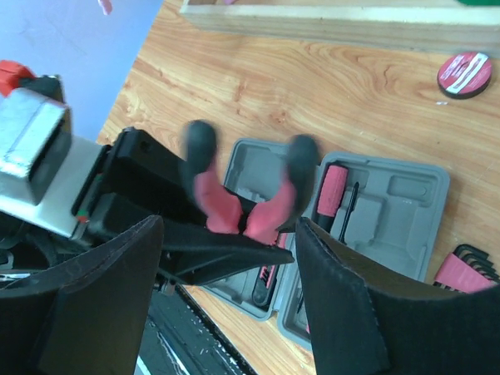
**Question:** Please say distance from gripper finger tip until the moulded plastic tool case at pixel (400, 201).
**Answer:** 0.226 meters

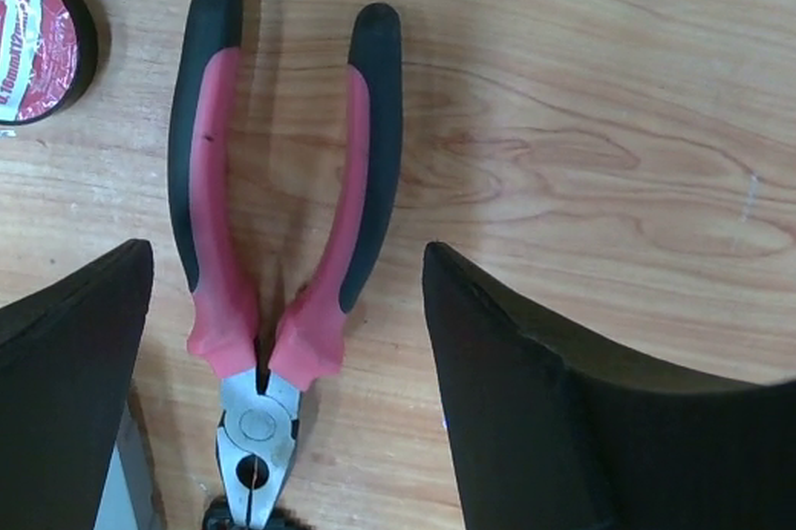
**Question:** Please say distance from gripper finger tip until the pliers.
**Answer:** 0.050 meters

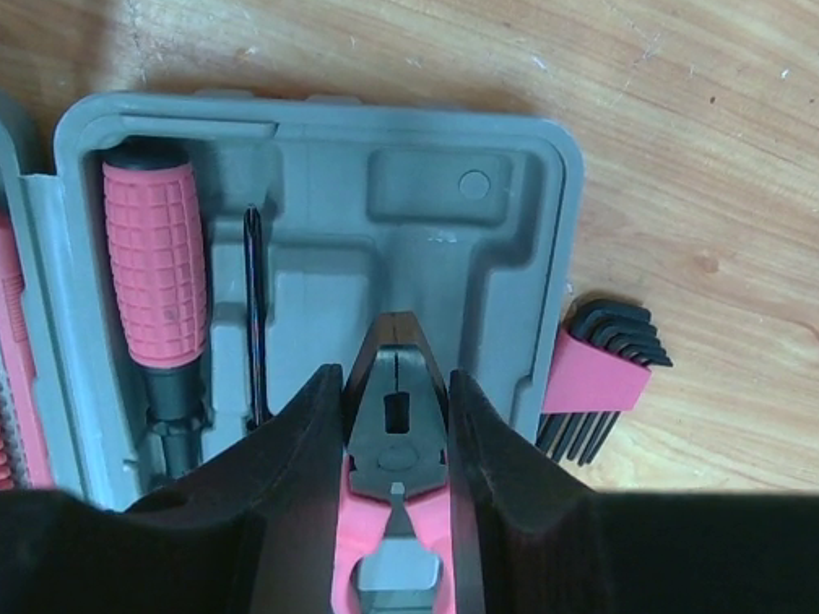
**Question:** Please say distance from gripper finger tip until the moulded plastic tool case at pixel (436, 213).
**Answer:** 0.049 meters

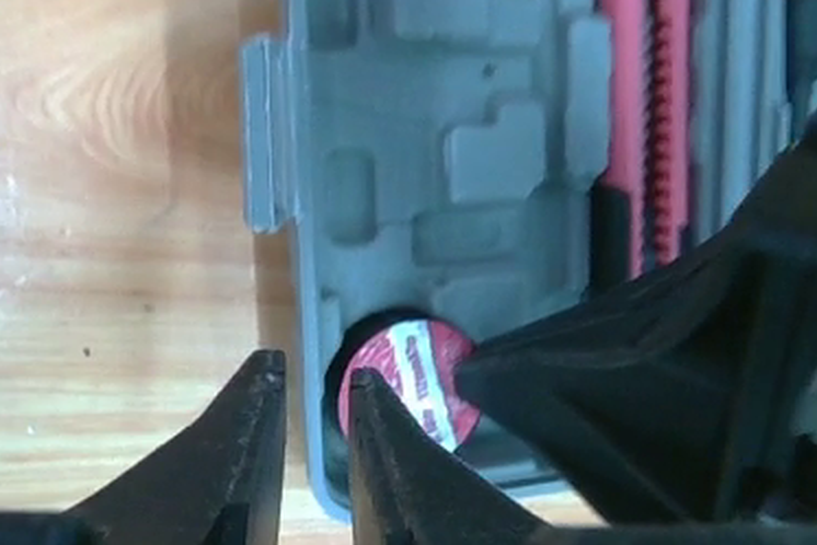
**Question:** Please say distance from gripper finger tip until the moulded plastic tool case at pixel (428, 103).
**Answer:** 0.096 meters

